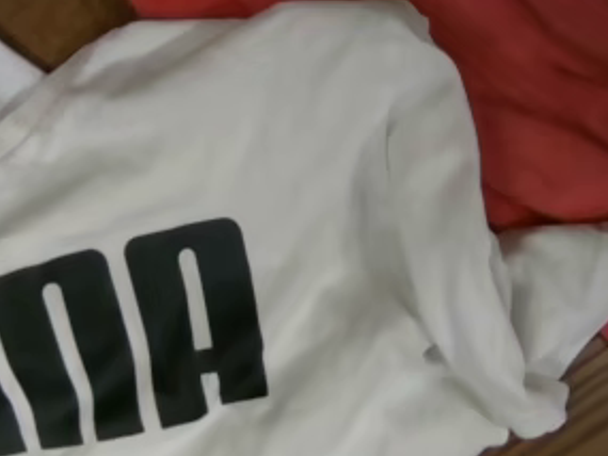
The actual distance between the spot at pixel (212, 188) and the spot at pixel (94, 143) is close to 2.0 inches.
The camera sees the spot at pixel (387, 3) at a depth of 10.4 inches.
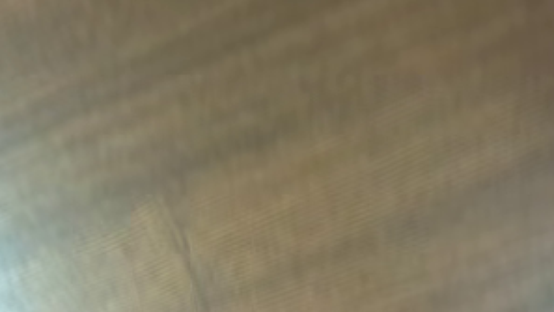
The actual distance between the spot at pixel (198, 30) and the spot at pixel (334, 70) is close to 2.4 inches.
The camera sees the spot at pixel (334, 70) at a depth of 10.2 inches.
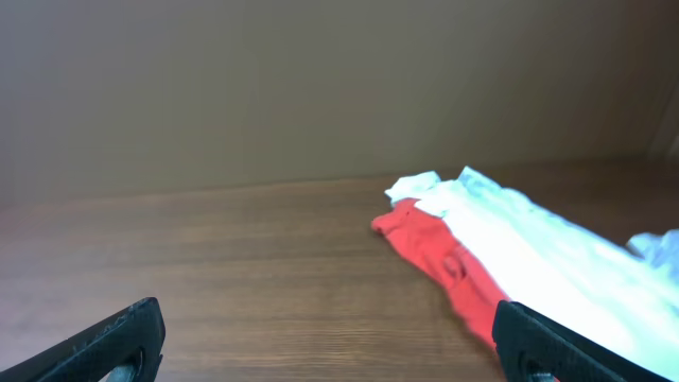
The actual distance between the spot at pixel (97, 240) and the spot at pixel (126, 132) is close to 8.0 inches.
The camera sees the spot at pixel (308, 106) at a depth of 22.6 inches.
